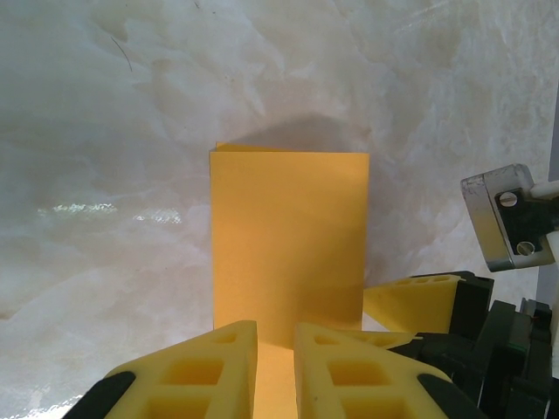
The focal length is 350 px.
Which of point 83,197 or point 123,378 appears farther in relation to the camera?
point 83,197

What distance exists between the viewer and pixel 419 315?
0.639 feet

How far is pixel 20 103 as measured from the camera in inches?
4.57

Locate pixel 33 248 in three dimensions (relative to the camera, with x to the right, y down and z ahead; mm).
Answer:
(-86, 13, 122)

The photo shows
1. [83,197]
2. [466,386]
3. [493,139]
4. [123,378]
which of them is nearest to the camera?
[123,378]

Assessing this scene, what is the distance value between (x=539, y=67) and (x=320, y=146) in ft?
1.238

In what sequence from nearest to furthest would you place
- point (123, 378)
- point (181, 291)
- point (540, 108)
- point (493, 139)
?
1. point (123, 378)
2. point (181, 291)
3. point (493, 139)
4. point (540, 108)

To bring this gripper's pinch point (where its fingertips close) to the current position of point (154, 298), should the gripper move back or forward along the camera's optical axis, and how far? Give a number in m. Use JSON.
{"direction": "forward", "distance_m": 0.055}

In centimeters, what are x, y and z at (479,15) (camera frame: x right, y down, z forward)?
(18.4, -17.7, 30.5)

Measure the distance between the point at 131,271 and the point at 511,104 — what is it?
1.344 ft

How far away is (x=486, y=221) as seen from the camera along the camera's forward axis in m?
0.123

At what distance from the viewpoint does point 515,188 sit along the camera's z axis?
4.54 inches

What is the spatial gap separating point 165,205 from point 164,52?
0.064 meters

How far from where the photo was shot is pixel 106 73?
0.430ft

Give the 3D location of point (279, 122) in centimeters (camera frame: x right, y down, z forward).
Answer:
(0.3, -4.8, 18.2)

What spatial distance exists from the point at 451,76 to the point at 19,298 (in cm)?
32.3

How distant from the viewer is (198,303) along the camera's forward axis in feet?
0.531

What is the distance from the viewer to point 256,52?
0.170 meters

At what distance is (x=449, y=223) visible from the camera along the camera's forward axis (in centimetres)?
30.1

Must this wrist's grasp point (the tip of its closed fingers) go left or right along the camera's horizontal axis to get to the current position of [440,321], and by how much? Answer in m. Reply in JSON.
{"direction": "right", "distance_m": 0.091}

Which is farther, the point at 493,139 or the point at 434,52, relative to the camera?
the point at 493,139

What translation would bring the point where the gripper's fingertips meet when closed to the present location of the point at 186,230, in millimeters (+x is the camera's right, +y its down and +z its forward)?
(-40, -26, 62)

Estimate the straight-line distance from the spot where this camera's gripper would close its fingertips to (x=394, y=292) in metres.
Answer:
0.131

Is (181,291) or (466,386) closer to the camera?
(466,386)

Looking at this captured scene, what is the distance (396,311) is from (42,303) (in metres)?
0.178

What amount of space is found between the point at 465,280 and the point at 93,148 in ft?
0.616

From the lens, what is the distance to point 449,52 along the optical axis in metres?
0.280
